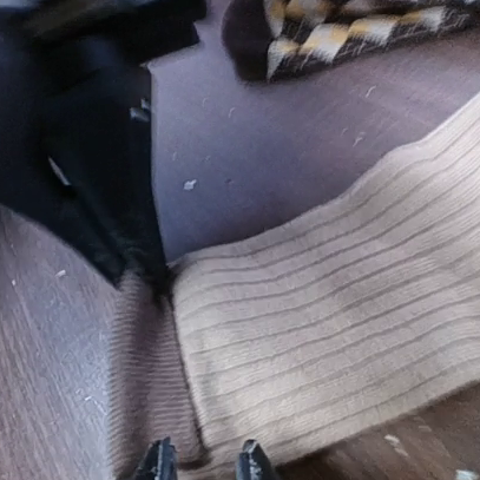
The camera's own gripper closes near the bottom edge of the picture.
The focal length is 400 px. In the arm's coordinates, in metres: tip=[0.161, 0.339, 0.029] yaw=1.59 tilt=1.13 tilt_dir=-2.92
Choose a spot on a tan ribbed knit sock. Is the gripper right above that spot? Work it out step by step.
Tan ribbed knit sock: at (419, 287)
Spot straight below the gripper: (222, 462)
Error right in the image: about 0.065 m
Error up in the image: about 0.043 m
Image right, in the arm's axes = (cos(yaw), sin(yaw)) = (cos(1.59), sin(1.59)) = (-0.019, 1.000)
Image up, in the arm's axes = (-sin(yaw), cos(yaw)) = (-1.000, -0.019)
Move = error right * image right + error up * image up = 0.065 * (-0.019, 1.000) + 0.043 * (-1.000, -0.019) = (-0.044, 0.064) m
Target = tip + move = (0.161, 0.339) + (-0.044, 0.064) = (0.117, 0.403) m
Length of the move = sqrt((-0.044)^2 + 0.064^2) = 0.078 m
Lined up (within 0.02 m)? 0.078 >= 0.02, so no
